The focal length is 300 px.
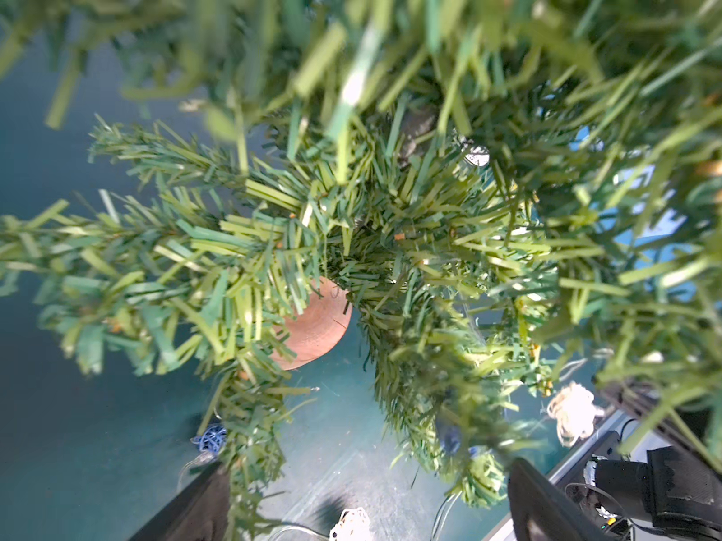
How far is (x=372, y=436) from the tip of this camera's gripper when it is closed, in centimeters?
21.2

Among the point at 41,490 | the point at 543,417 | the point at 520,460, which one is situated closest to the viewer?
the point at 520,460

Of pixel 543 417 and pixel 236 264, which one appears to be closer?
pixel 236 264

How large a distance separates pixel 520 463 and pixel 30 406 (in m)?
0.279

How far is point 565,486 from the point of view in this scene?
1.208 ft

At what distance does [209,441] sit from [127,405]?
62 mm

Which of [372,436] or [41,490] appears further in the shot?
[372,436]

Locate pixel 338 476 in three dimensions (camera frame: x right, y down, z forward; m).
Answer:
(-0.019, 0.170, 0.256)

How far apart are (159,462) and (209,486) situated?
18.1 cm

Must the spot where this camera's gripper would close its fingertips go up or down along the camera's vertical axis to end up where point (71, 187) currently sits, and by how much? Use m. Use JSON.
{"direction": "up", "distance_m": 0.116}

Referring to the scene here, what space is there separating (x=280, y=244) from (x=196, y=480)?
0.069 metres

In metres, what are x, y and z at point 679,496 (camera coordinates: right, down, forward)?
(0.339, 0.224, 0.296)

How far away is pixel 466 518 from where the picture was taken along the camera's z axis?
29.5cm

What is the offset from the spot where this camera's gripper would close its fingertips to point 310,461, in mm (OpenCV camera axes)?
(-46, 97, 159)

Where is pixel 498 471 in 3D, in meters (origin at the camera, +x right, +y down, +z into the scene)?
(0.063, 0.086, 0.131)

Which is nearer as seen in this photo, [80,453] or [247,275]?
[247,275]

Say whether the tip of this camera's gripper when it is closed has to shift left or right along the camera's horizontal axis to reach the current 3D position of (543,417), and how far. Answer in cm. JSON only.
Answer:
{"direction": "right", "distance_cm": 24.3}

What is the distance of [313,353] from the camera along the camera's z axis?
0.253m

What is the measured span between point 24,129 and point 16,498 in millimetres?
242

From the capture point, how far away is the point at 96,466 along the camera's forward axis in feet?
0.638

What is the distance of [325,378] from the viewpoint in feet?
0.921

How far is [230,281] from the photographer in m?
0.095

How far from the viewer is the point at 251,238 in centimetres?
9.9

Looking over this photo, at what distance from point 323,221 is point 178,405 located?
20.1 centimetres

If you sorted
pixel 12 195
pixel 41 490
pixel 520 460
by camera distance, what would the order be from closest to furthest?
pixel 520 460, pixel 41 490, pixel 12 195

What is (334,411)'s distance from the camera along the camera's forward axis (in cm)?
27.4

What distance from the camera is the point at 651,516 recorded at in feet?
1.021
